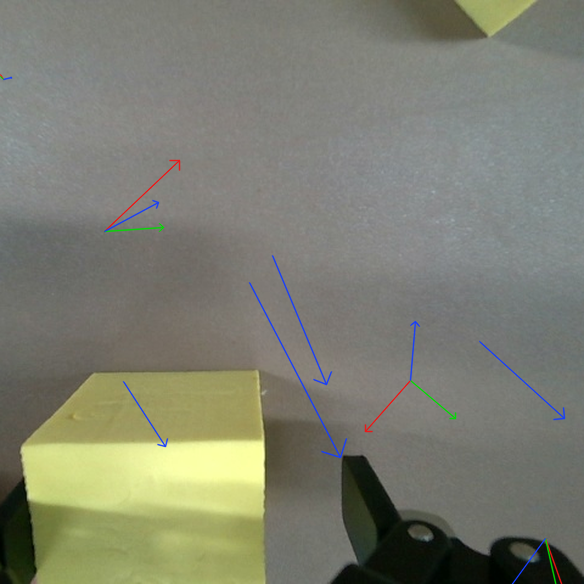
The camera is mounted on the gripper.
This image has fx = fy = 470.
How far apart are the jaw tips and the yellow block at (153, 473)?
~2.1 inches
